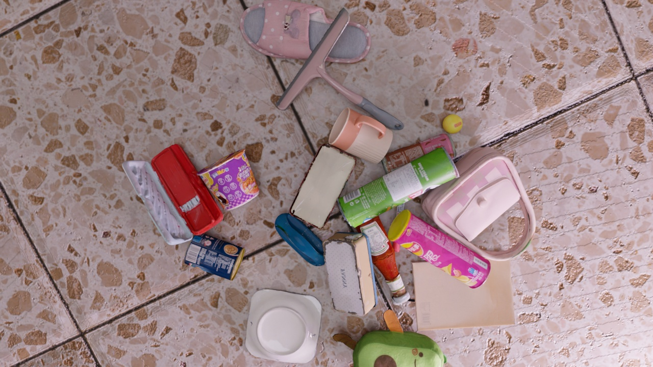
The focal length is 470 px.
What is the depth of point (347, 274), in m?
0.952
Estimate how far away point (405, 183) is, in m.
0.892
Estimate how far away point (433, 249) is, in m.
0.919
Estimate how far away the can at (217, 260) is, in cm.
100.6
